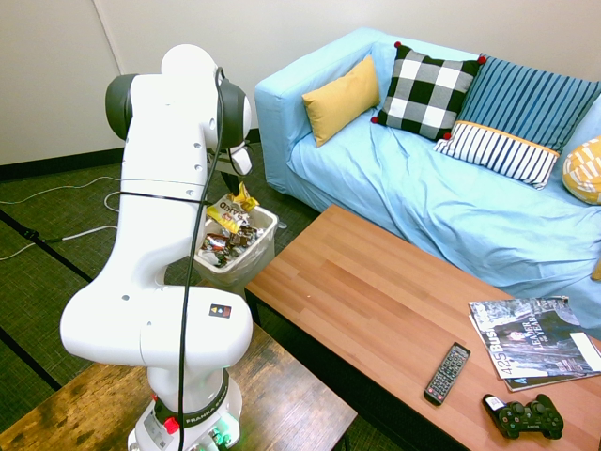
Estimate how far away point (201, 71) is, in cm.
61.4
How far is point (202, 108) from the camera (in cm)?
54.7
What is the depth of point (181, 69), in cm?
60.6
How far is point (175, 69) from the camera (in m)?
0.61
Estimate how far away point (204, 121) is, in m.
0.55
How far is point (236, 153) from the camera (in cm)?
105.0
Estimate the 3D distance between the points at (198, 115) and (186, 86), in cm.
4.5
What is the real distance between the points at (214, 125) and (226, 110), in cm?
2.9
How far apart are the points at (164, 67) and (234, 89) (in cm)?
14.5
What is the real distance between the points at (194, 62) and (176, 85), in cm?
9.1
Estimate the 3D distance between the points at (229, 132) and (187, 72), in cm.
13.6
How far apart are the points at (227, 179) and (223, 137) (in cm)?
60.3
